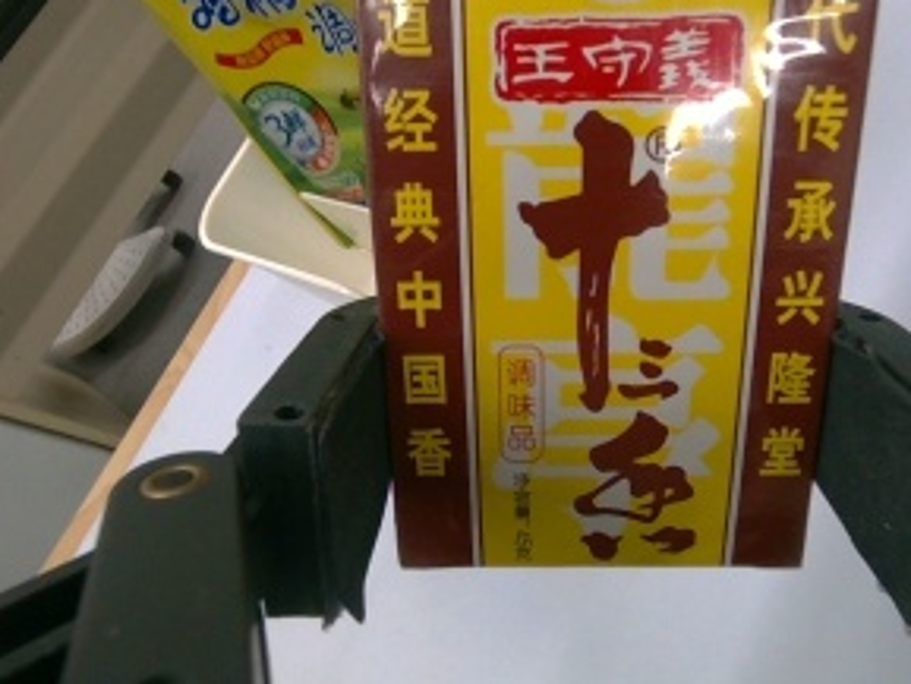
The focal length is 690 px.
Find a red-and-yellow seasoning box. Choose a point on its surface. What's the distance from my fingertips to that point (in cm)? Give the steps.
Where the fingertips would meet: at (585, 351), depth ≈ 11.4 cm
Red-and-yellow seasoning box: at (616, 92), depth ≈ 7.2 cm
Forward = object depth − fingertip depth = 7.2 − 11.4 = -4.2 cm
Right of the fingertips ≈ 0.0 cm
Down from the fingertips ≈ -3.0 cm
Total distance = √(forward² + right² + down²) = √((-4.2)² + 0.0² + (-3.0)²) = 5.2 cm
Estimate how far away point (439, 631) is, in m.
0.248
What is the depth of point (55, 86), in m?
1.162
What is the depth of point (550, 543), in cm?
8.6
